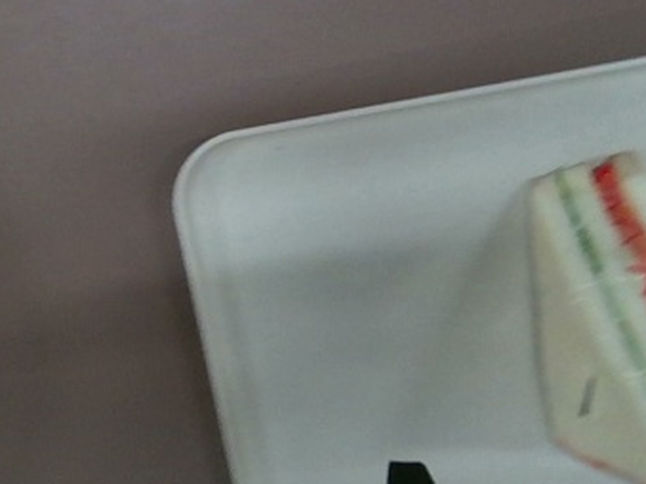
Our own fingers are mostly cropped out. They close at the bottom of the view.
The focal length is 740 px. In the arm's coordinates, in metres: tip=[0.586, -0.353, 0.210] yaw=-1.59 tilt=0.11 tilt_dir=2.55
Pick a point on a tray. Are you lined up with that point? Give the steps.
Tray: pixel (353, 241)
Spot straight below the gripper: (226, 234)
Offset right in the picture ≈ 0.062 m
Offset up in the picture ≈ -0.003 m
Picture right, in the arm's axes = (cos(yaw), sin(yaw)) = (cos(-1.59), sin(-1.59)) = (-0.019, -1.000)
Picture up, in the arm's axes = (-sin(yaw), cos(yaw)) = (1.000, -0.019)
Move = offset right × picture right + offset up × picture up = 0.062 × (-0.019, -1.000) + (-0.003) × (1.000, -0.019) = (-0.004, -0.062) m
Goal = tip + move = (0.586, -0.353) + (-0.004, -0.062) = (0.582, -0.415) m
Distance to move = √((-0.004)² + (-0.062)²) = 0.062 m
Lined up (within 0.02 m)? 0.062 ≥ 0.02, so no
